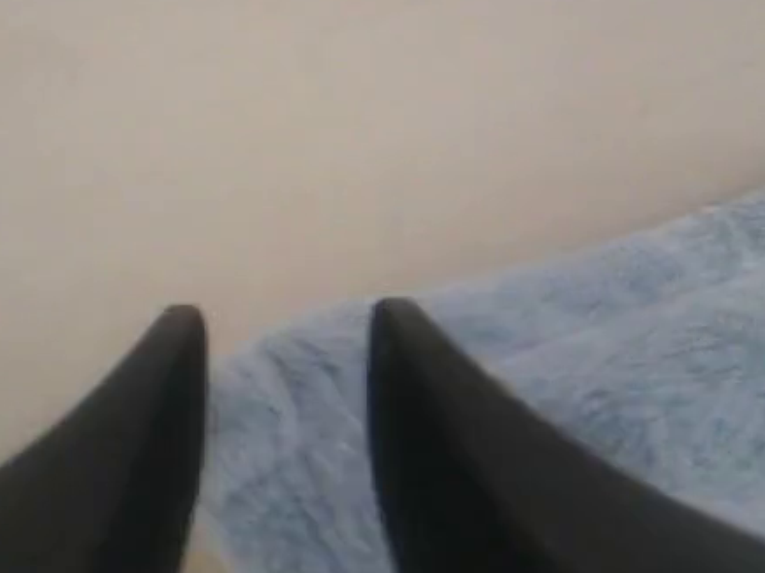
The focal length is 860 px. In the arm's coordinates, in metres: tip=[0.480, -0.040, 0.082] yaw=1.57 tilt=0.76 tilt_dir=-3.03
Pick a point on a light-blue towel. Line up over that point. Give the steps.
Light-blue towel: at (688, 346)
Where the gripper would land: (338, 460)
Error right in the image ≈ 0.085 m
Error up in the image ≈ 0.026 m
Image right, in the arm's axes = (cos(yaw), sin(yaw)) = (cos(1.57), sin(1.57)) = (0.001, 1.000)
Image up, in the arm's axes = (-sin(yaw), cos(yaw)) = (-1.000, 0.001)
Move = error right × image right + error up × image up = 0.085 × (0.001, 1.000) + 0.026 × (-1.000, 0.001) = (-0.026, 0.085) m
New position = tip + move = (0.480, -0.040) + (-0.026, 0.085) = (0.454, 0.045) m
Distance to move = √((-0.026)² + 0.085²) = 0.089 m
Lined up already (within 0.02 m)? 0.089 ≥ 0.02, so no
